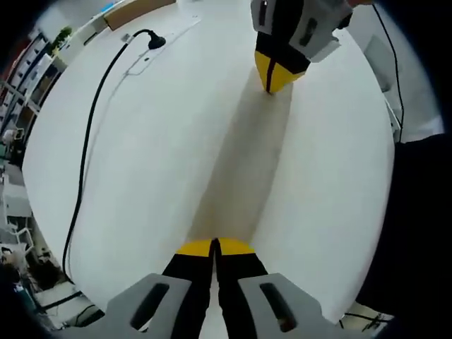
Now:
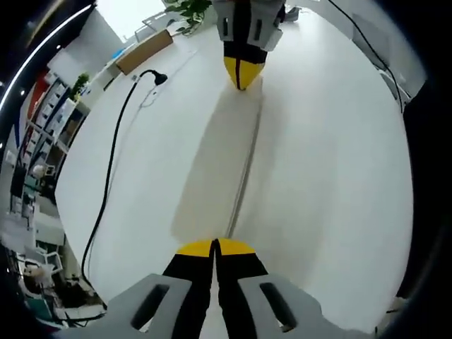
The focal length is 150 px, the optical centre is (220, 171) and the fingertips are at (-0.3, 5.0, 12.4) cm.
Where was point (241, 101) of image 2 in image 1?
[269, 104]
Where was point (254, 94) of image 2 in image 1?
[284, 100]
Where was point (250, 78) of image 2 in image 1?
[282, 84]
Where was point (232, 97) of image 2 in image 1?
[256, 97]
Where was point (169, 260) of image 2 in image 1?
[169, 259]
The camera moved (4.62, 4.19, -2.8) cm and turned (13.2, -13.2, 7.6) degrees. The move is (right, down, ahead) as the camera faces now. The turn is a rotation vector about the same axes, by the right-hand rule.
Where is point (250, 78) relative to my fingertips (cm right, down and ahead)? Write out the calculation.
In image 1: (282, 84)
Lens distortion: large, but it has little effect on this depth
Without the rotation = (282, 84) rotated by (-13.2, 13.2, -7.6) degrees = (307, 109)
Disparity in x = 307 − 250 = 57 px
Pixels from centre = 307 − 220 = 87 px
Depth = (focal length × move right − pixels from centre × move ahead) ÷ disparity = (150 × 4.62 − 87 × (-2.8)) ÷ 57 = (693 − (-243.6)) ÷ 57 = 936.6 ÷ 57 = 16.4 cm
Right of the camera ≈ 3.9 cm
Down from the camera ≈ -11.9 cm
From the fingertips = (right, down, depth) − fingertips = (3.9, -11.9, 16.4) − (-0.3, 5.0, 12.4) = (4.2, -16.9, 4.0) cm
Between the fingers? no
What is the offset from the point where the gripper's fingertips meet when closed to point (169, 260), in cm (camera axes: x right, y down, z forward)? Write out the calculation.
In image 1: (169, 259)
Lens distortion: too large to triangulate
Depth by eye ≈ 15.2 cm
Right of the camera ≈ -6.2 cm
Down from the camera ≈ 10.9 cm
From the fingertips = (right, down, depth) − fingertips = (-6.2, 10.9, 15.2) − (-0.3, 5.0, 12.4) = (-5.9, 5.9, 2.8) cm
Between the fingers? no
